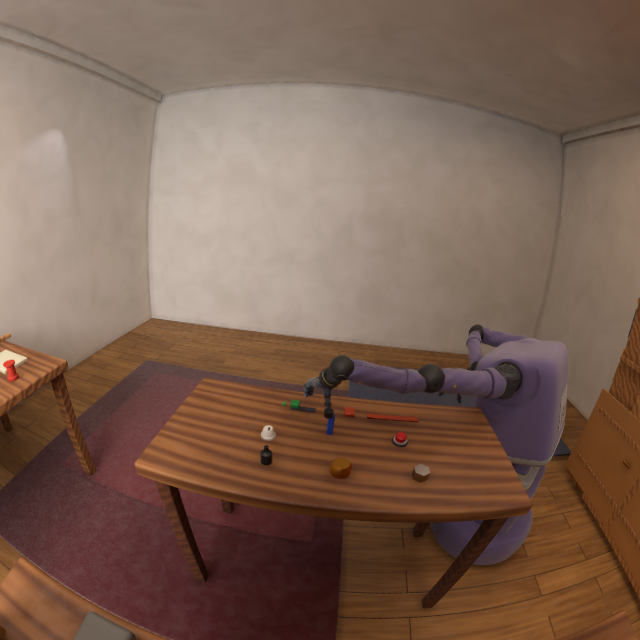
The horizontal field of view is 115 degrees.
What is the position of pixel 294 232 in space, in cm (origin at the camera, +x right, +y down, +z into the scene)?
(-28.0, -95.9, 338.4)

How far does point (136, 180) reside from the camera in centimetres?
303.7

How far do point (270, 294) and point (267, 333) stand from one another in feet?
1.582

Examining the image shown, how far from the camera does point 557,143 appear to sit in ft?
8.791

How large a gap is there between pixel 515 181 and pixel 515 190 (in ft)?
0.353

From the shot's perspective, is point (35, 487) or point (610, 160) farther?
point (610, 160)

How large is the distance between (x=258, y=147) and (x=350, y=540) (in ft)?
11.780

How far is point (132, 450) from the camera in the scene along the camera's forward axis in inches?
64.18

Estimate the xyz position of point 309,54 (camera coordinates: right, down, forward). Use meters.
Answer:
(-0.094, -2.367, 2.137)

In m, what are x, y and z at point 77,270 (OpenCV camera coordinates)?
(-2.313, -0.472, 2.389)

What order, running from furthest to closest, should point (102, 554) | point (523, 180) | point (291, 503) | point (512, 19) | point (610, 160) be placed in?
1. point (523, 180)
2. point (610, 160)
3. point (512, 19)
4. point (102, 554)
5. point (291, 503)

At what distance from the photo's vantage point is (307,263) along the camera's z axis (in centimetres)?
348.2

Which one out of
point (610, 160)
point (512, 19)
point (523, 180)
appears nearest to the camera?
point (512, 19)

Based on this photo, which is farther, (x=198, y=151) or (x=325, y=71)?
(x=198, y=151)

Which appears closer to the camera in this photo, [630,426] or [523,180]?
[630,426]

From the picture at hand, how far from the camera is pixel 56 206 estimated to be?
1957 millimetres

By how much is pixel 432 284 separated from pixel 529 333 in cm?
154.0

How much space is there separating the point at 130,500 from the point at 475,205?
12.998 ft

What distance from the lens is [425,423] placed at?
3.303 ft

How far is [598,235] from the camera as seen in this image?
227.9 cm

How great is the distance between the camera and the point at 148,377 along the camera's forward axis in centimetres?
247.2

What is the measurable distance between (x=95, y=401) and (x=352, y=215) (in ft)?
9.977

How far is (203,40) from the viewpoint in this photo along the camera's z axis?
5.870 ft
